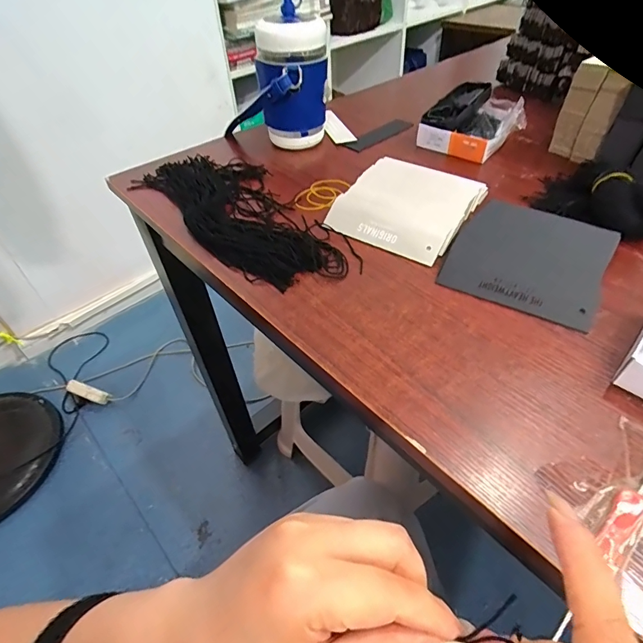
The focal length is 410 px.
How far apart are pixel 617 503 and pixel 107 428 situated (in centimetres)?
116.2

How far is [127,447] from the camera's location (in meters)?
1.079

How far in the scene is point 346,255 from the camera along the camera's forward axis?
0.407 m

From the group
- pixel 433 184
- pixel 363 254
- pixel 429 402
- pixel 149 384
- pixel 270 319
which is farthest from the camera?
pixel 149 384

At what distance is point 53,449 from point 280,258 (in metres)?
0.988

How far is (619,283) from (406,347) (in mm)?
214

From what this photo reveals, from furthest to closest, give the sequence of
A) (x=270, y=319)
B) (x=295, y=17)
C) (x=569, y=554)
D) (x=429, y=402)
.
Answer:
(x=295, y=17)
(x=270, y=319)
(x=429, y=402)
(x=569, y=554)

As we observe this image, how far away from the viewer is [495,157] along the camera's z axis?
1.867ft

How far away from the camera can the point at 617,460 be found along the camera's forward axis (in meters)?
0.256

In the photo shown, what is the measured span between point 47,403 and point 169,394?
1.045ft

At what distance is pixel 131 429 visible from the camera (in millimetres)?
1115

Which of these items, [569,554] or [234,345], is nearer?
[569,554]

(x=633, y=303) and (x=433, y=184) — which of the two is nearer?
(x=633, y=303)

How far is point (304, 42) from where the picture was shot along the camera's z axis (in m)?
0.527

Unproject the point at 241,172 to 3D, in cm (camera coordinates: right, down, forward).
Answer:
(-10.2, -19.1, 53.1)

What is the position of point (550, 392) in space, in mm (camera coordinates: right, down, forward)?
(162, 50, 293)

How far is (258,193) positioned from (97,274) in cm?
99.3

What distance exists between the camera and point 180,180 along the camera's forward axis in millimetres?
522

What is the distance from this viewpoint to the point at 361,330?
0.340 meters

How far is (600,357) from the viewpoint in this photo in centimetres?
31.3

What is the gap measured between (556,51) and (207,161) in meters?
0.574

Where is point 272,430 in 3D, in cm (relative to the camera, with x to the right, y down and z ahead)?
(-12.0, 26.5, 101.0)
